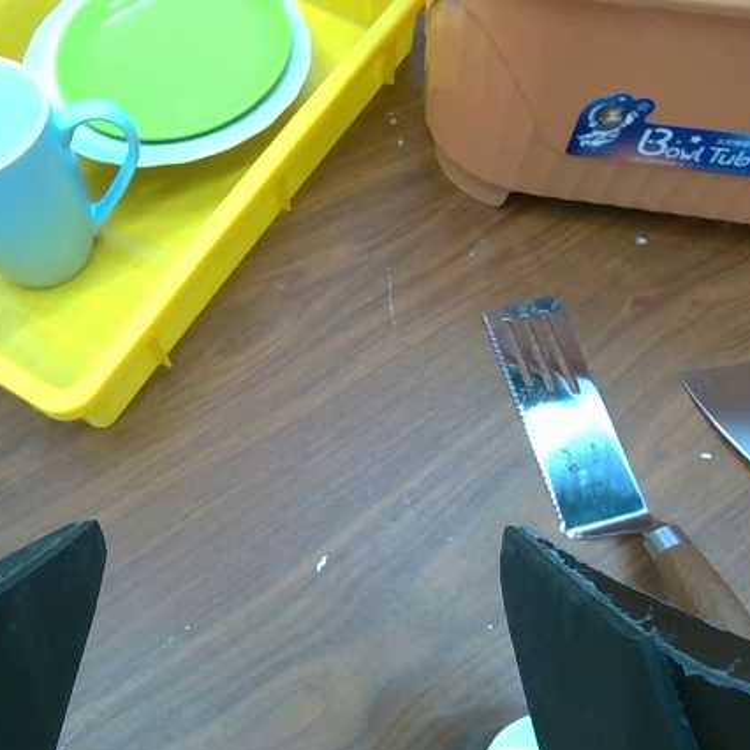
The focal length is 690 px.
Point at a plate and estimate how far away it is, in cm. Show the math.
Location: (187, 66)
Endpoints: (55, 71), (282, 71)
Apparent size = 282 - 55 = 227 px
True size ≈ 14.2 cm
Distance from the camera = focal length · true size / apparent size = 690 · 14.2 / 227 = 43.2 cm
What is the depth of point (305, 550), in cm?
35.2
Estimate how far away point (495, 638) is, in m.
0.333
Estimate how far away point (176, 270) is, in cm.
34.5
